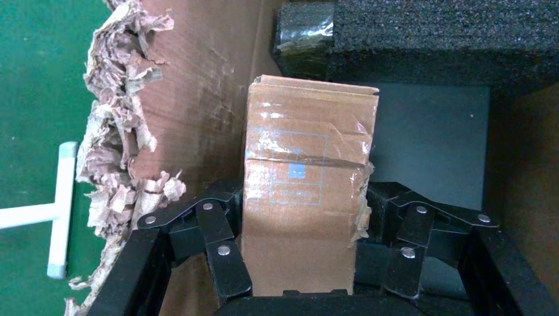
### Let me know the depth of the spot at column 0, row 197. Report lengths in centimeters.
approx. 37.8 centimetres

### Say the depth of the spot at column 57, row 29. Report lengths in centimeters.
approx. 34.1 centimetres

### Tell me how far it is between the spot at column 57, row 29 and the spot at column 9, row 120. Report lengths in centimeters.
approx. 13.4 centimetres

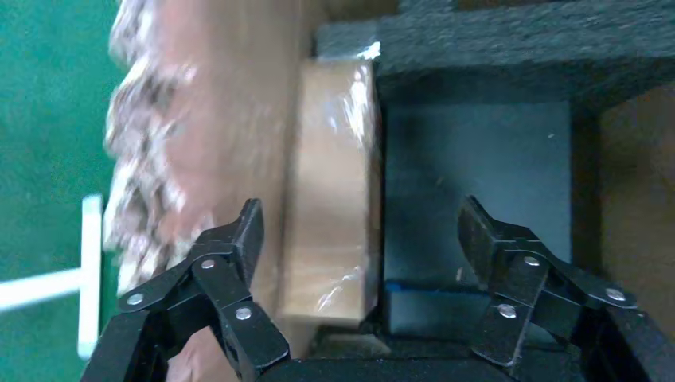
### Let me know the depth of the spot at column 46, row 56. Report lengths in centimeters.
approx. 38.0 centimetres

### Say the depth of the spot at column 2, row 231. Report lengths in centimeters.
approx. 40.4 centimetres

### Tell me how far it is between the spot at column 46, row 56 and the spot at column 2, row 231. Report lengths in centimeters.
approx. 21.0 centimetres

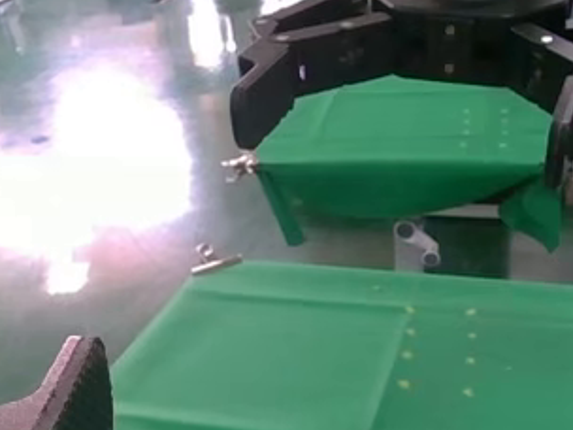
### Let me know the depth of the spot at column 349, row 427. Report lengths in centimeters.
approx. 83.3 centimetres

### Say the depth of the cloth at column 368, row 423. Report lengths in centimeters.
approx. 83.6 centimetres

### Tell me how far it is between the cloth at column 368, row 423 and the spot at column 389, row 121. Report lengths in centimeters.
approx. 92.5 centimetres

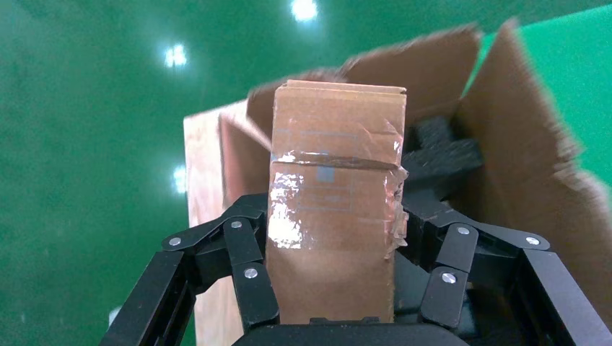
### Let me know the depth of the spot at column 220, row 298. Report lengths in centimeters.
approx. 48.6 centimetres

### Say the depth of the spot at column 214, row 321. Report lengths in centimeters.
approx. 48.3 centimetres

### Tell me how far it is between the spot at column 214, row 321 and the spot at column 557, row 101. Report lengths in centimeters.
approx. 59.5 centimetres

